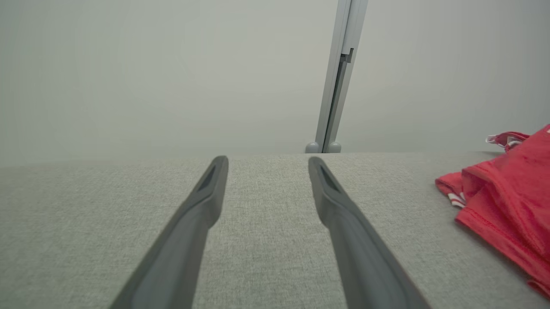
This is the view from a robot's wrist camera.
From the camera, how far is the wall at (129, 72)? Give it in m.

0.495

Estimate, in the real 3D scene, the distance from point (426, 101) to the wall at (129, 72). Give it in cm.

81.7

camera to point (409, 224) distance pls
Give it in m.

0.197

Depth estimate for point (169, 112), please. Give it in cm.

55.2

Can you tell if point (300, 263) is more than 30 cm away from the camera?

no

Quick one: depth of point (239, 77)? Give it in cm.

52.9

